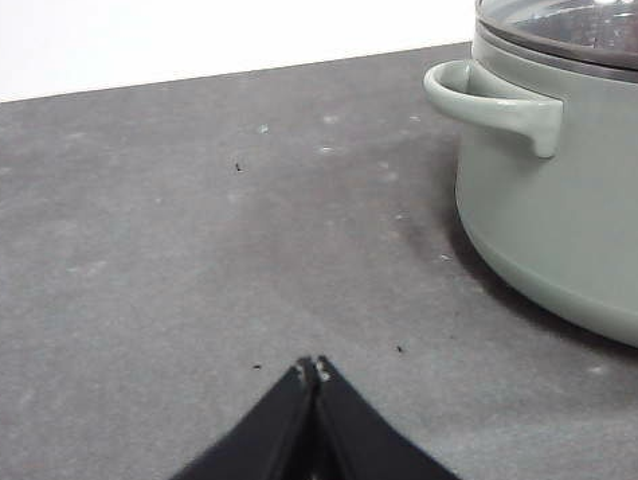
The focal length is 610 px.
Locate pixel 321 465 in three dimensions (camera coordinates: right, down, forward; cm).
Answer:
(0.0, 4.0, 10.7)

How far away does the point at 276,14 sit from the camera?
29.44 inches

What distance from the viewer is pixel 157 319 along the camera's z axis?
349mm

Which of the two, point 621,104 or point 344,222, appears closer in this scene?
point 621,104

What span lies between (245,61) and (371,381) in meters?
0.568

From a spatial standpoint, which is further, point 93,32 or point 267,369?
point 93,32

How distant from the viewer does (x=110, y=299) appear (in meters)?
0.369

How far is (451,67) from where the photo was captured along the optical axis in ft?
1.011

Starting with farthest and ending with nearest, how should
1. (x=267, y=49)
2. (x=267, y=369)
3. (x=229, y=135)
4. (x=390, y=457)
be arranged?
(x=267, y=49) > (x=229, y=135) > (x=267, y=369) > (x=390, y=457)

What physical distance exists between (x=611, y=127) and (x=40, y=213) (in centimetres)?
40.4

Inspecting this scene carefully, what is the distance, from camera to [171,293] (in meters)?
0.370

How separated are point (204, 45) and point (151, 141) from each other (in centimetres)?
21.7

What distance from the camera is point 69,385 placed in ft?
1.013

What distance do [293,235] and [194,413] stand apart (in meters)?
0.162

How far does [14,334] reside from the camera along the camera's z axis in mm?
347

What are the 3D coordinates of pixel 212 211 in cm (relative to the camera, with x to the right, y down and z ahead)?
(-7.9, -2.1, 45.6)

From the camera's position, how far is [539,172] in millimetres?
277

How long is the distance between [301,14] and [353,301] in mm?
512

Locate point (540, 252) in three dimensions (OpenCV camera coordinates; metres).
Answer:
(0.106, 0.006, 0.294)

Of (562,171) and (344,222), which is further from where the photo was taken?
(344,222)

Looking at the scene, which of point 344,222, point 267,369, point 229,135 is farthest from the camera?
point 229,135

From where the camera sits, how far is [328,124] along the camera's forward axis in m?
0.587

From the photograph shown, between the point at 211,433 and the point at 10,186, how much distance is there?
1.159 feet
